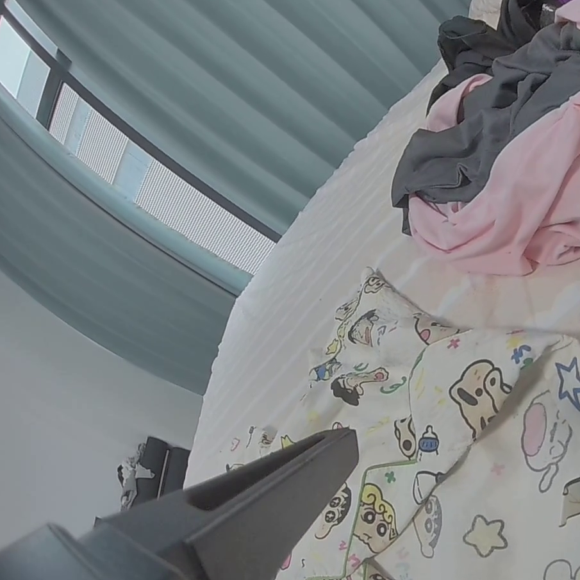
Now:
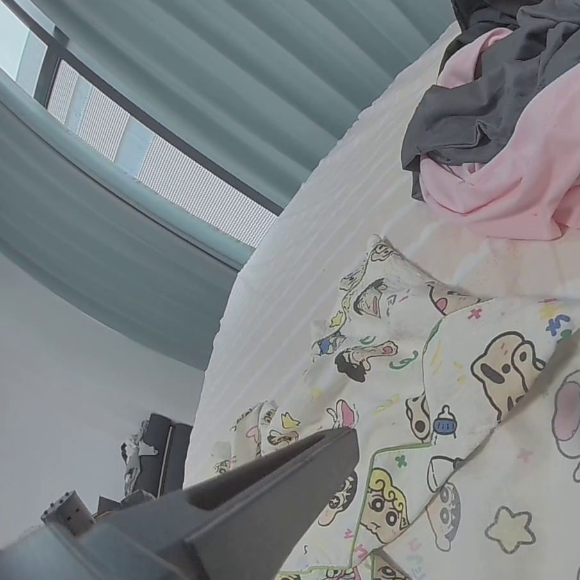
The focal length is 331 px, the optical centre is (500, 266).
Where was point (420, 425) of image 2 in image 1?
[407, 444]
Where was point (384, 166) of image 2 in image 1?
[377, 200]
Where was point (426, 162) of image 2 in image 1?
[414, 200]
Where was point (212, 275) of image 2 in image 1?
[209, 299]
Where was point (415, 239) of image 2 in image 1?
[404, 272]
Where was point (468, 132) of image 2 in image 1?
[451, 174]
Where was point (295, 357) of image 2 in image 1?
[293, 382]
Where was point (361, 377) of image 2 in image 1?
[354, 401]
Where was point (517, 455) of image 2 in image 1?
[491, 469]
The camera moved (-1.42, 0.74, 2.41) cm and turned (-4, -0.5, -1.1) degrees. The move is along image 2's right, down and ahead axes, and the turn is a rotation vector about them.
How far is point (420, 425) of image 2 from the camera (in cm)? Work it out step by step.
Match in image 1: (407, 444)
Lens distortion: too large to triangulate
Depth: about 19.1 cm
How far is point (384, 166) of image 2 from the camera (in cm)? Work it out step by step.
Match in image 1: (377, 200)
Lens distortion: too large to triangulate
Depth: about 51.0 cm
